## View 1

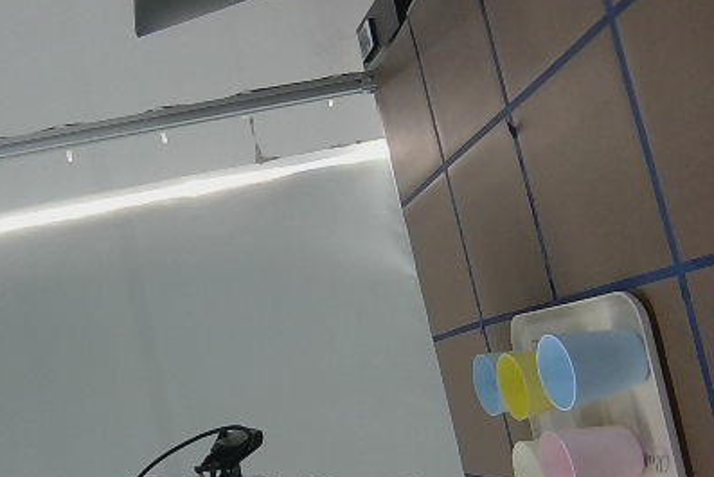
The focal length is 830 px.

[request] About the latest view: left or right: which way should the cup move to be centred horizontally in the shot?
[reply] left
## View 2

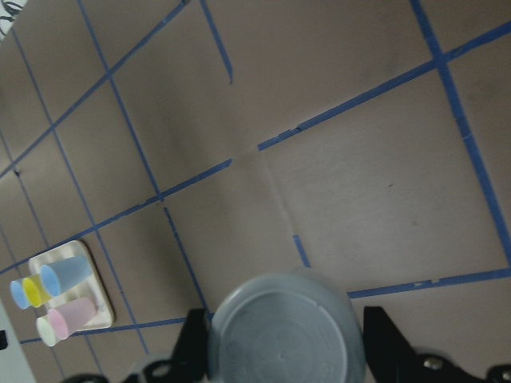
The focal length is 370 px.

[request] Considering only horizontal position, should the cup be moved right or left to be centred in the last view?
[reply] right
